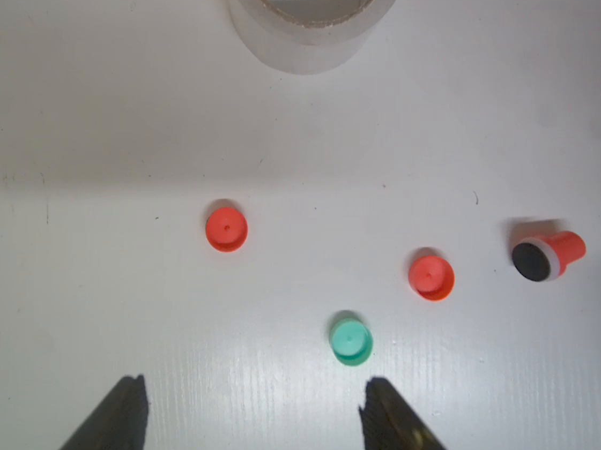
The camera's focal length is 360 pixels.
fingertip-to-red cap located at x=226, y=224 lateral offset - Left 1.8 cm
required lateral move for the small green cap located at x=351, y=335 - Right
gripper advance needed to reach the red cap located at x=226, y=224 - 13.2 cm
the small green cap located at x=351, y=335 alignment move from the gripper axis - Right 6.1 cm and down 9.1 cm
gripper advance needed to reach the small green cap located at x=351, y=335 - 10.4 cm
